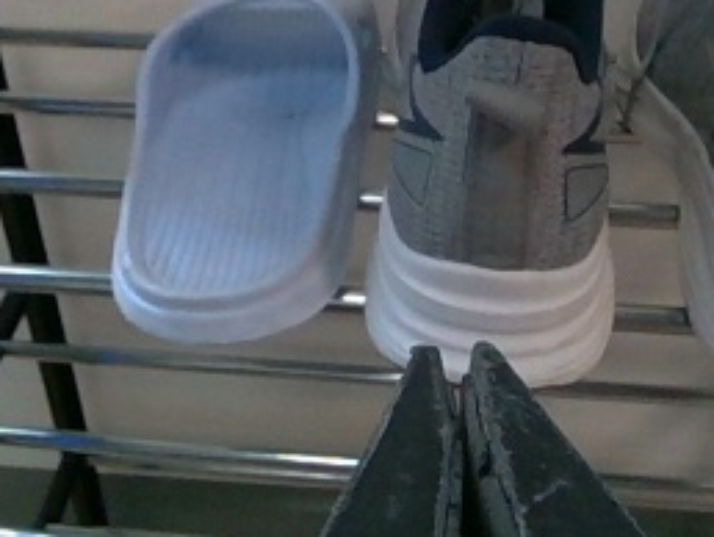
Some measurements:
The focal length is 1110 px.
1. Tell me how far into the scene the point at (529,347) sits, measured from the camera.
It's 331 millimeters away.
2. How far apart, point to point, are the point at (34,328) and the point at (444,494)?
Roughly 607 millimeters.
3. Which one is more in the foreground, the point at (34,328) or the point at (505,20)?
The point at (505,20), by the look of it.
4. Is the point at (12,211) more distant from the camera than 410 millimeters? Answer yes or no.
Yes
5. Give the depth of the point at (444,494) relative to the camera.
80 millimeters, roughly.
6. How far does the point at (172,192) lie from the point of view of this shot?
Depth: 405 millimeters.
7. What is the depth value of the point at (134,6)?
Somewhere near 546 millimeters.
